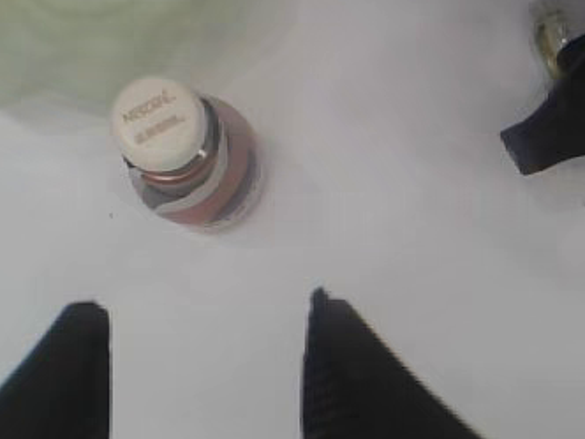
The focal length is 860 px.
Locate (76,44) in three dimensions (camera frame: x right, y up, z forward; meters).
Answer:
(-0.116, 0.093, 0.451)

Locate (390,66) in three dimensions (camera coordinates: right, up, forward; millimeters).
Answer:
(50, 79, 449)

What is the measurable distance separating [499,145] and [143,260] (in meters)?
0.188

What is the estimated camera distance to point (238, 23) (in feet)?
1.490

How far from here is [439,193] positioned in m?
0.443

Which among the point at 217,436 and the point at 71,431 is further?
the point at 217,436

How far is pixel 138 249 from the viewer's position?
447 millimetres

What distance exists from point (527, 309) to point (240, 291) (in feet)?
0.451

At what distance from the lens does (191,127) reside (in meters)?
0.284

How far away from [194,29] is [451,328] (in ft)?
0.654

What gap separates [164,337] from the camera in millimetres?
443

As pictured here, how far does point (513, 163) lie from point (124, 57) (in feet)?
0.674

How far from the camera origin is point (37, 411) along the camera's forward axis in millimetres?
88

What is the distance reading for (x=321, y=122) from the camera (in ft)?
1.471

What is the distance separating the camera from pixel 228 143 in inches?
13.23

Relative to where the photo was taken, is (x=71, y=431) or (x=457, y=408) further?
(x=457, y=408)

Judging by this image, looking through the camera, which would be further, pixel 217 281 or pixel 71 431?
pixel 217 281
